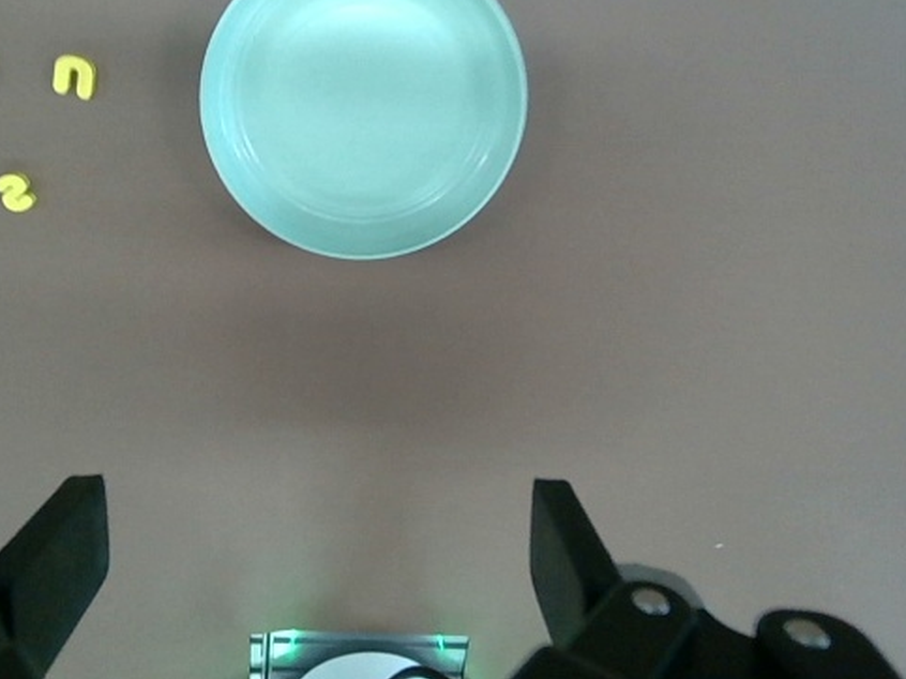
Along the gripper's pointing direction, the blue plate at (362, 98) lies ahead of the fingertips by 31 cm.
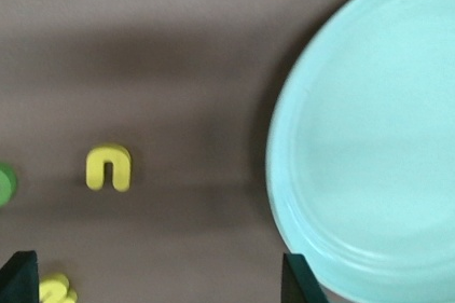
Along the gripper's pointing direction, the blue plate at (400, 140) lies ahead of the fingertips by 8 cm.
